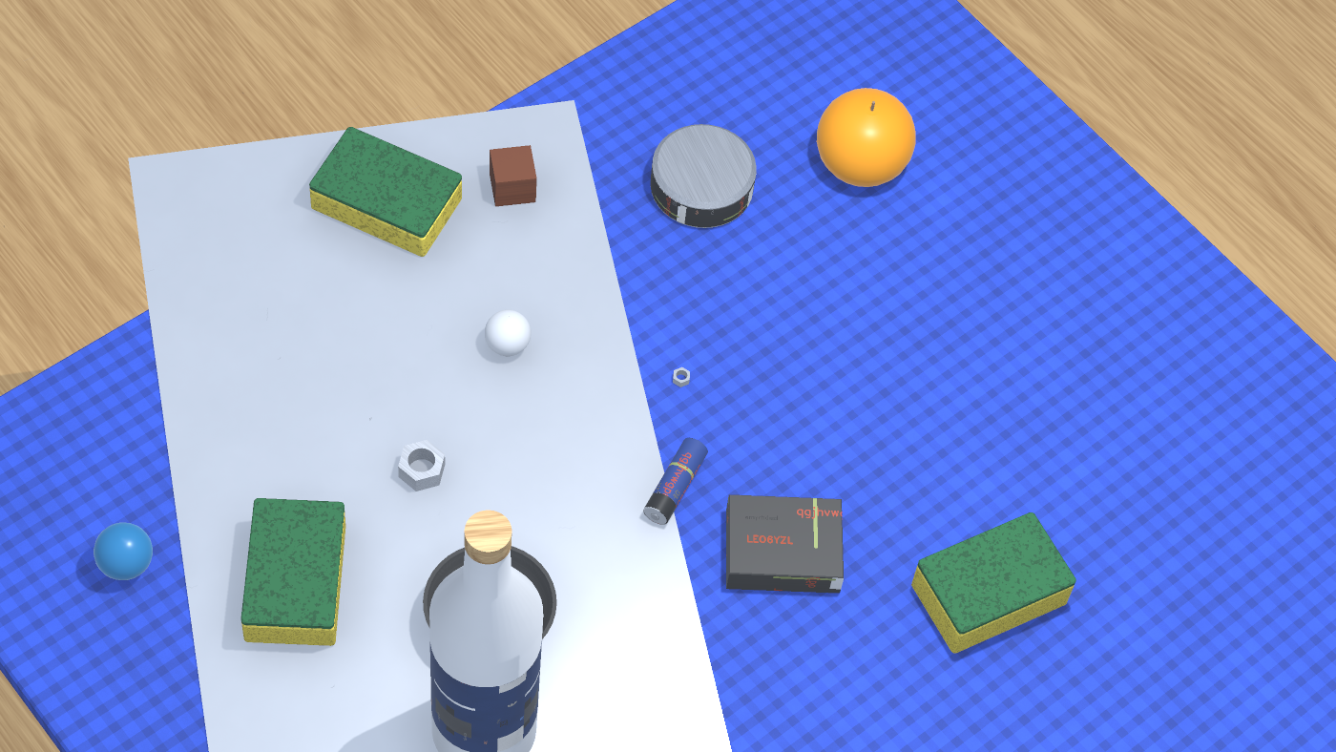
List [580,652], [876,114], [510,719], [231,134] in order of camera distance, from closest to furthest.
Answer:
[510,719] < [580,652] < [876,114] < [231,134]

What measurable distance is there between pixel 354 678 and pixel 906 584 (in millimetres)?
421

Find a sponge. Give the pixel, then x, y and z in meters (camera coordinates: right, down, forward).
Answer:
(386, 191), at (-0.226, -0.148, 2.176)

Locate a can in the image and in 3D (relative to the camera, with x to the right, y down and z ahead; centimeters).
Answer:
(702, 176), at (2.8, -16.2, 220.4)

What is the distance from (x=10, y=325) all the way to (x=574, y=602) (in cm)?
103.8

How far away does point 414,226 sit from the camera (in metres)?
2.159

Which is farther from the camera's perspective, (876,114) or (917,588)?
(876,114)

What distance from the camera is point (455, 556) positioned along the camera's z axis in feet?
6.608

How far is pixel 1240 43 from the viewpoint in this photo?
3.147 metres

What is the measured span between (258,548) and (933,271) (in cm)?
59.9

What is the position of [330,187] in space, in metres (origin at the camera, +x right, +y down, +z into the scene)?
(-0.270, -0.151, 2.174)

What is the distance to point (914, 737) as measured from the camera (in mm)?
1995

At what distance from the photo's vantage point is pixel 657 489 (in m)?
2.067

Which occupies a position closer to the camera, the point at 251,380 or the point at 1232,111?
the point at 251,380

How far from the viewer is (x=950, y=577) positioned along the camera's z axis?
6.633 feet

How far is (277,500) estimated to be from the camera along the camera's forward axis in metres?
2.021

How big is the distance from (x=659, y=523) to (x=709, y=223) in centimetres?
27.8

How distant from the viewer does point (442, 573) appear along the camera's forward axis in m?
2.011

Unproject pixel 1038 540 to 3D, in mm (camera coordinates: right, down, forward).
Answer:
(279, 124, 2043)
